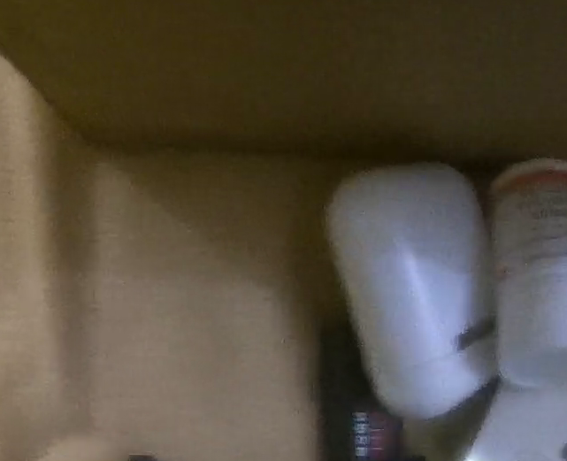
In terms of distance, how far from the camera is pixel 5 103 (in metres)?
0.120

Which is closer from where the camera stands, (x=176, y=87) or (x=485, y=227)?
(x=176, y=87)

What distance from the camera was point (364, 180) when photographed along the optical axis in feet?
0.365

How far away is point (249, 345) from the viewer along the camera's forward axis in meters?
0.118

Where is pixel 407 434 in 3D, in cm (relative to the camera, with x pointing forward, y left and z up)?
(11.8, -2.9, -4.6)

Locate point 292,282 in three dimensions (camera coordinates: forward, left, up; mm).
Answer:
(121, -2, -12)

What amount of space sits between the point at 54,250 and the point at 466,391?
3.77 inches

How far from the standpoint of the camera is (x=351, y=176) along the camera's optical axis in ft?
0.412

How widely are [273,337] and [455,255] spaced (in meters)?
0.043

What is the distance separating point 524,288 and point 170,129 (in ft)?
0.255

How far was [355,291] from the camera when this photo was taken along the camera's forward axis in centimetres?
11.1

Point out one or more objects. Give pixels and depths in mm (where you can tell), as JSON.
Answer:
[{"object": "labelled white bottle", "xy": [551, 272], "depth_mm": 98}, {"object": "plain white bottle", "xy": [414, 280], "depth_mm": 103}, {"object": "cardboard box", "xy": [374, 15]}]

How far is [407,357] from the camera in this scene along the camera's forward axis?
0.347ft

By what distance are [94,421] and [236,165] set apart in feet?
0.217

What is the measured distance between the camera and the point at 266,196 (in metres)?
0.123

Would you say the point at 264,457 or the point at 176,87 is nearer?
the point at 176,87

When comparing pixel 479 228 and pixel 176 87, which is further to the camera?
pixel 479 228

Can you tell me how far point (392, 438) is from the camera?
0.113 metres
